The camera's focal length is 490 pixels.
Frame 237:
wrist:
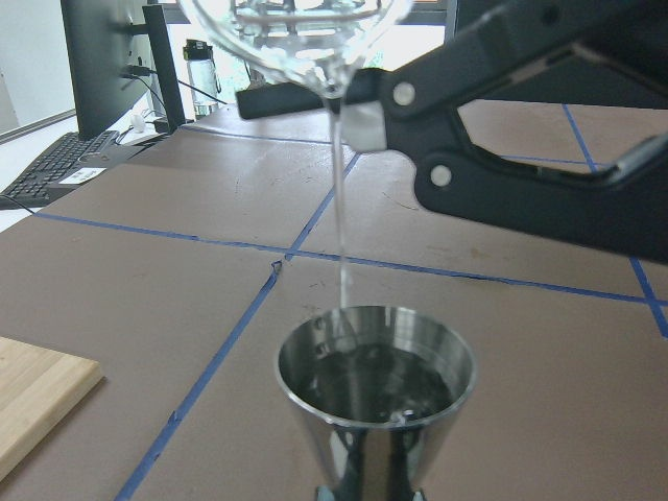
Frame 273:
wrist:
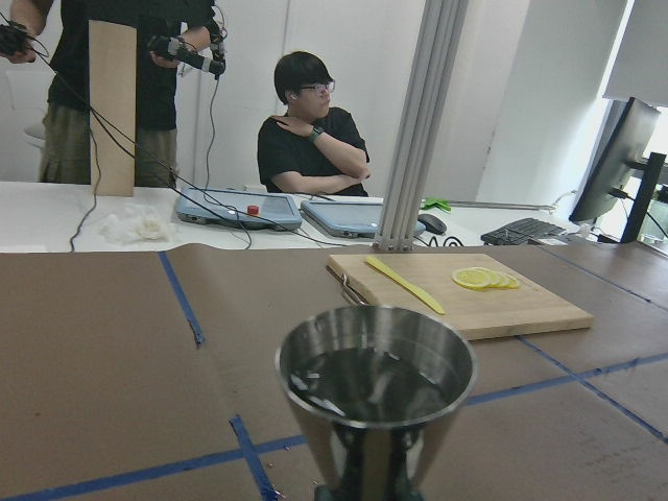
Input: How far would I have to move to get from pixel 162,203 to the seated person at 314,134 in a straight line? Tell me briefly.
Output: Close to 82.0cm.
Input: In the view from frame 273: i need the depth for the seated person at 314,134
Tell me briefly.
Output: Roughly 187.7cm from the viewpoint.
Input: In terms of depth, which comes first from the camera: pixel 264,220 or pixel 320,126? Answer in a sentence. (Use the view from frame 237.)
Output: Pixel 264,220 is nearer.
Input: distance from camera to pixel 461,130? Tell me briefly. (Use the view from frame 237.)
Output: 11.4cm, roughly.
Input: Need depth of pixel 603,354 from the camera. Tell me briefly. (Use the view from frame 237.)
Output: Close to 43.6cm.
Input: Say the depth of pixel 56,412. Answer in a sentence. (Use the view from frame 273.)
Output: It's about 37.9cm away.
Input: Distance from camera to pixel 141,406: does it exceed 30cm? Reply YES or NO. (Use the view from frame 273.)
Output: YES
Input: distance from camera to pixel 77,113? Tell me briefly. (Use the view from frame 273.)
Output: Approximately 140.2cm.
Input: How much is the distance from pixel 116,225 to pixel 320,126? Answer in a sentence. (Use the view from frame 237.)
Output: They're about 51.4cm apart.
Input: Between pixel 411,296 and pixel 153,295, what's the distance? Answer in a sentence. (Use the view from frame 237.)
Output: They're about 27.6cm apart.
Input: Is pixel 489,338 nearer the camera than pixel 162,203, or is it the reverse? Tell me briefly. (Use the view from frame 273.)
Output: Going with pixel 489,338.
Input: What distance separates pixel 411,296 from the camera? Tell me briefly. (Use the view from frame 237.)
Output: 51.4cm, roughly.
